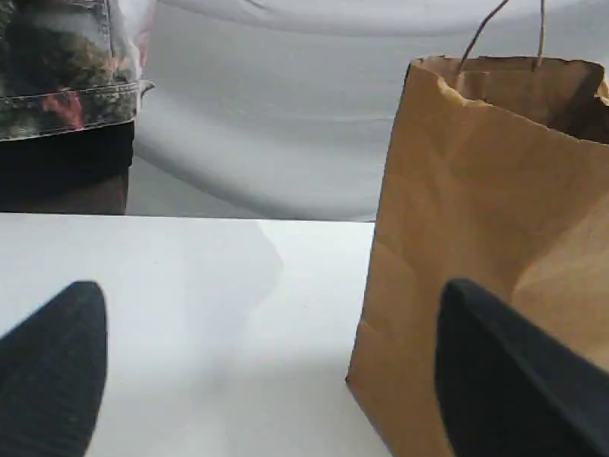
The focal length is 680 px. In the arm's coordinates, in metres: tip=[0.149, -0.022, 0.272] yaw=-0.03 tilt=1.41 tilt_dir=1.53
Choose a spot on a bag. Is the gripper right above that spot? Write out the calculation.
Bag: pixel (557, 202)
Where the gripper would land: below the image
Offset right in the image ≈ 0.159 m
Offset up in the image ≈ 0.204 m
Image right, in the arm's axes = (cos(yaw), sin(yaw)) = (cos(-0.03), sin(-0.03)) = (1.000, -0.030)
Image up, in the arm's axes = (-sin(yaw), cos(yaw)) = (0.030, 1.000)
Move = offset right × image right + offset up × image up = 0.159 × (1.000, -0.030) + 0.204 × (0.030, 1.000) = (0.165, 0.199) m
Goal = tip + move = (0.149, -0.022) + (0.165, 0.199) = (0.314, 0.177) m
Length of the move = √(0.165² + 0.199²) = 0.259 m
Lined up (within 0.02 m)? 0.259 ≥ 0.02, so no
